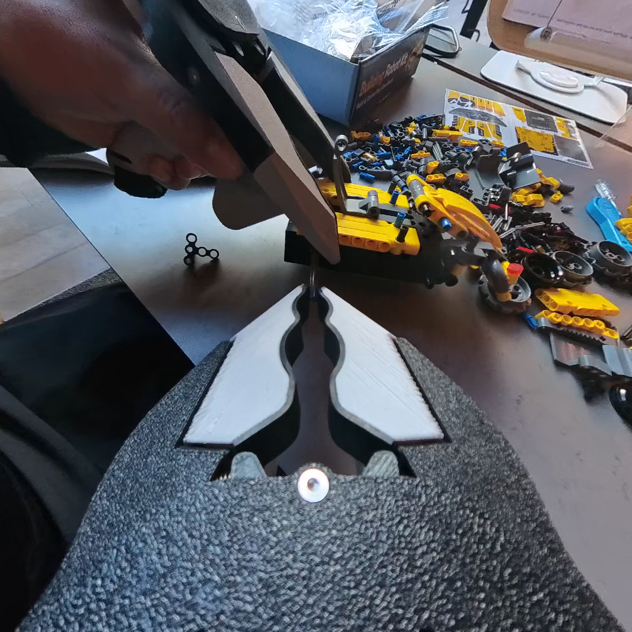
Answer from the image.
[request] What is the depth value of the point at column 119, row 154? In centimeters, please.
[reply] 16.0cm
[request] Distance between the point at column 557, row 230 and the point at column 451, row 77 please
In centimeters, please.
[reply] 34.6cm
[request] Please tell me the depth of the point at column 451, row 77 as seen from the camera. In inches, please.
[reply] 16.8in
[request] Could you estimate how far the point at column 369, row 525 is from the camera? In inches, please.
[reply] 1.8in
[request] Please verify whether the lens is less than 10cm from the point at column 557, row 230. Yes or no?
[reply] no
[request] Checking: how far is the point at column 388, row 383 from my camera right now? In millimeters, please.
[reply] 79mm
